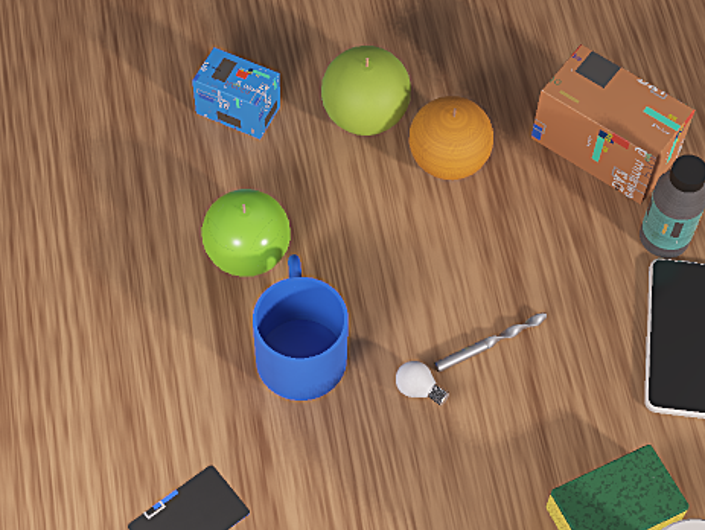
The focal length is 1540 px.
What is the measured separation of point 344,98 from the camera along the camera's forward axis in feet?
4.52

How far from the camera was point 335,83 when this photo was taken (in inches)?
54.42

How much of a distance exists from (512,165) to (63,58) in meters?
0.44

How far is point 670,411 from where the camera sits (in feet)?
4.25

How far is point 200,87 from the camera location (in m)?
1.40

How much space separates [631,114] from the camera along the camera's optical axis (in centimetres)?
135.7

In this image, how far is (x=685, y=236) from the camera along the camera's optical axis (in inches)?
53.00

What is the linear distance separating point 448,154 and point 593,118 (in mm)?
131

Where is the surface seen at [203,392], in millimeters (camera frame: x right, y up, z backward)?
(-126, -108, -1302)

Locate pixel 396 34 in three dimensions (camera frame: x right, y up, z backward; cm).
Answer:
(4.3, 22.4, -149.2)

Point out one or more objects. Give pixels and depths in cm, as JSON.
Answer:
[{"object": "sponge", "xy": [615, 506], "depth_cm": 122.1}, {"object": "card", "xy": [188, 520], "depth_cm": 124.6}, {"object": "bulb", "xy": [419, 383], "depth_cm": 128.0}, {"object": "mug", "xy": [300, 332], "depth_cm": 132.7}]

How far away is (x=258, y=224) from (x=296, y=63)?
23.3 cm

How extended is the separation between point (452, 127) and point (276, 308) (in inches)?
8.93

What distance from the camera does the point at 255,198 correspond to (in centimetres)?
131.7

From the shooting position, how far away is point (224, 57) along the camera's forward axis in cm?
140.9
